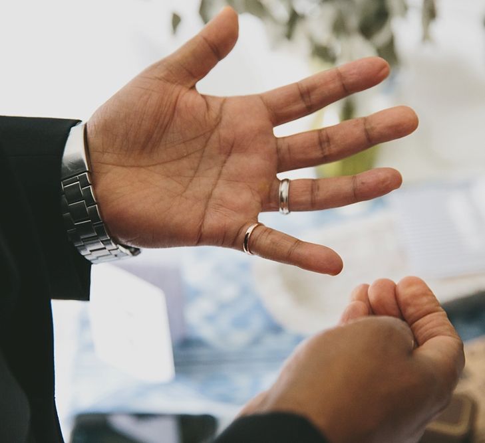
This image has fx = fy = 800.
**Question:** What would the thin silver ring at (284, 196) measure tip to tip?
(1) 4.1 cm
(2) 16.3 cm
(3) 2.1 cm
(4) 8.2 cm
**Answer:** (3) 2.1 cm

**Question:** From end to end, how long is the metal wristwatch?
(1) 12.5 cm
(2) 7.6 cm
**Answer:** (2) 7.6 cm

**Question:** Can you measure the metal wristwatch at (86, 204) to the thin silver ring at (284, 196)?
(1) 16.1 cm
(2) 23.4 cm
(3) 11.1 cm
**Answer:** (3) 11.1 cm

